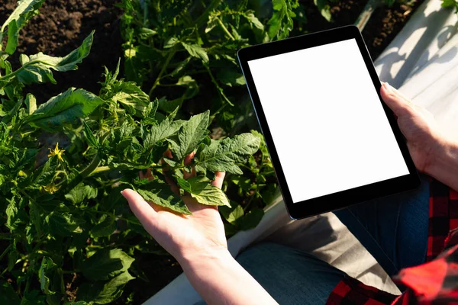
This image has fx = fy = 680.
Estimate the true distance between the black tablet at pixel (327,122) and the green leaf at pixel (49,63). 0.38 m
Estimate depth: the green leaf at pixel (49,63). 0.84 m
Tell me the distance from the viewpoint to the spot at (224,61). 1.10 m
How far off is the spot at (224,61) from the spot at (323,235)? 0.33 m
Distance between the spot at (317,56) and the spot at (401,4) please 0.44 m
